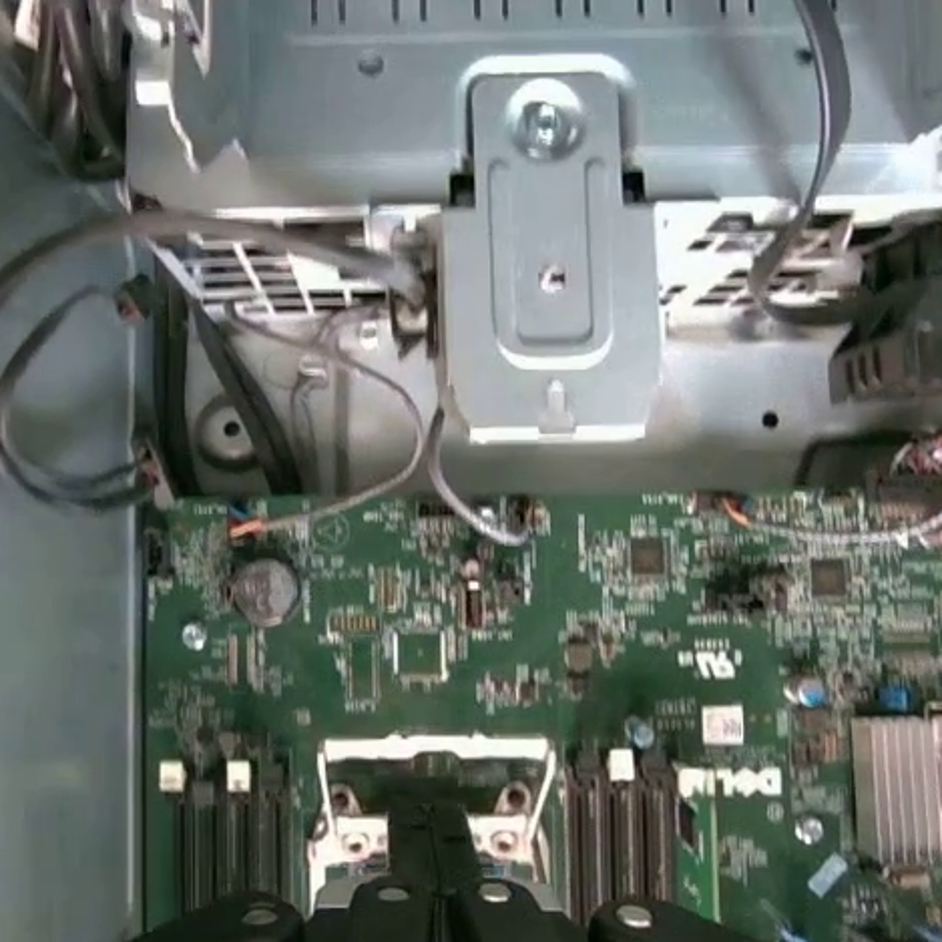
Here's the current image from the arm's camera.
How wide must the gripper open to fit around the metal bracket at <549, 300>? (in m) about 0.05 metres
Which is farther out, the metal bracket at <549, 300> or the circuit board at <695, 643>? the circuit board
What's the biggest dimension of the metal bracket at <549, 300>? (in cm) about 8 centimetres
